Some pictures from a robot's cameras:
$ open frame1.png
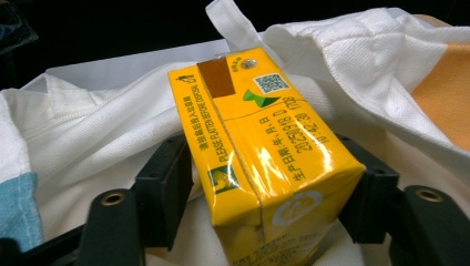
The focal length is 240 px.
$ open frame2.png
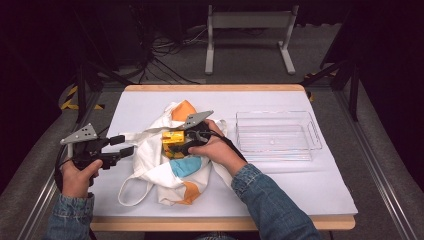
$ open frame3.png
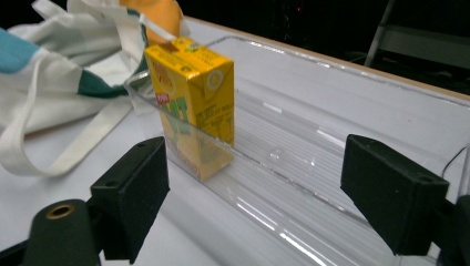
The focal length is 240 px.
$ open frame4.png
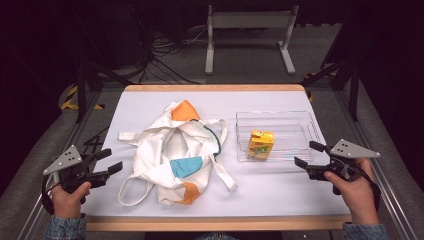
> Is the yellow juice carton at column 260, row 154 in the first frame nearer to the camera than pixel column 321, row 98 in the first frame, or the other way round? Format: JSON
{"estimate": "yellow juice carton at column 260, row 154 in the first frame"}
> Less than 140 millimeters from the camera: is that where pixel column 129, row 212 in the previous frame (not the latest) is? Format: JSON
{"estimate": true}
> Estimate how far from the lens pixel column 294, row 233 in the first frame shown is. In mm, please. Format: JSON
{"estimate_mm": 66}
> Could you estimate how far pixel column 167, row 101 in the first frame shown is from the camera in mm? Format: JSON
{"estimate_mm": 166}
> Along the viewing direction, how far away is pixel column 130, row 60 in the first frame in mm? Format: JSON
{"estimate_mm": 318}
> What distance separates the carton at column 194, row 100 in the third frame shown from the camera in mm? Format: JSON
{"estimate_mm": 168}
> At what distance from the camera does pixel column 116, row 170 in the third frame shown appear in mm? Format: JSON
{"estimate_mm": 71}
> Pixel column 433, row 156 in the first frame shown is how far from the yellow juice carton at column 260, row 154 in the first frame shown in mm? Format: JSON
{"estimate_mm": 71}
